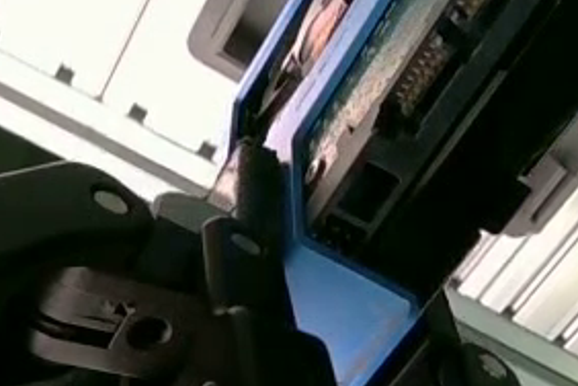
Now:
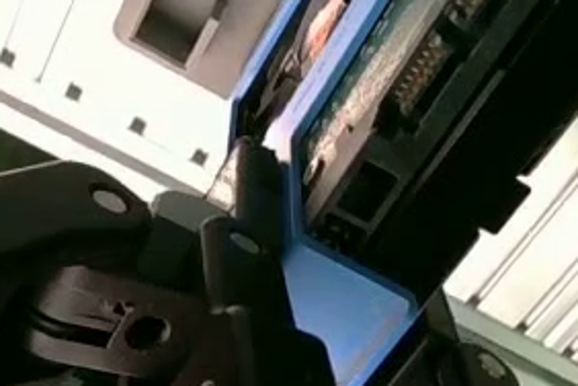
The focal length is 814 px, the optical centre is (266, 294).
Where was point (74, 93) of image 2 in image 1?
[138, 114]
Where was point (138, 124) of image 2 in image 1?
[206, 149]
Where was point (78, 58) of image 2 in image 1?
[145, 75]
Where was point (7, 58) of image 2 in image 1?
[64, 75]
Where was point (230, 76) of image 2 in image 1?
hidden
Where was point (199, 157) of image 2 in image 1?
hidden
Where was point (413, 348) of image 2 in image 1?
on the gripper
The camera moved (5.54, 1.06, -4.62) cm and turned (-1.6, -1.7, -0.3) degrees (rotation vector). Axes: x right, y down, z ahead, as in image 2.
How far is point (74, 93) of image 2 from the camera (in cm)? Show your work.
In image 1: (138, 114)
Lens distortion: small
Without the rotation = (138, 114) rotated by (1.6, 1.7, 0.3) degrees = (163, 90)
Shift in x = 163 − 74 = 89 px
Pixels from centre = 163 − 266 = -103 px
Depth = (focal length × move right − pixels from centre × move ahead) / shift = (814 × 5.54 − (-103) × (-4.62)) / 89 = (4509.56 − 475.86) / 89 = 4033.7 / 89 = 45.3 cm
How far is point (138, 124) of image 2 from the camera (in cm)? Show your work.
In image 1: (206, 149)
Lens distortion: small
Without the rotation = (206, 149) rotated by (1.6, 1.7, 0.3) degrees = (231, 125)
Shift in x = 231 − 138 = 93 px
Pixels from centre = 231 − 266 = -35 px
Depth = (focal length × move right − pixels from centre × move ahead) / shift = (814 × 5.54 − (-35) × (-4.62)) / 93 = (4509.56 − 161.7) / 93 = 4347.86 / 93 = 46.8 cm
